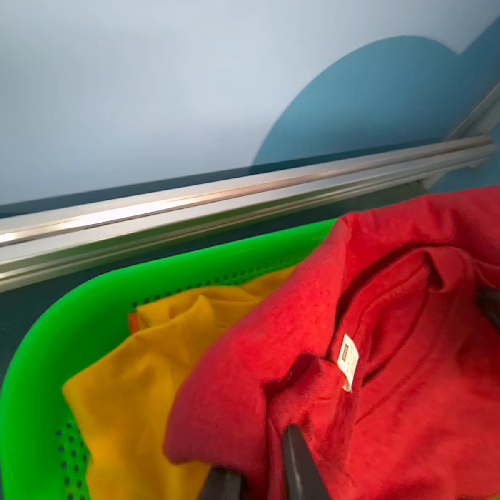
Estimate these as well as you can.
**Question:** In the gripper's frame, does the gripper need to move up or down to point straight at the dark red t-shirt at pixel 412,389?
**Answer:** down

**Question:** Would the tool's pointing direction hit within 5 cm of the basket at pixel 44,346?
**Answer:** no

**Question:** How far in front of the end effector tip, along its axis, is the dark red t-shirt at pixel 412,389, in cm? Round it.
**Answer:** 7 cm

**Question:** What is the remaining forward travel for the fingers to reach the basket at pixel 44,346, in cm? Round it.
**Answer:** 5 cm

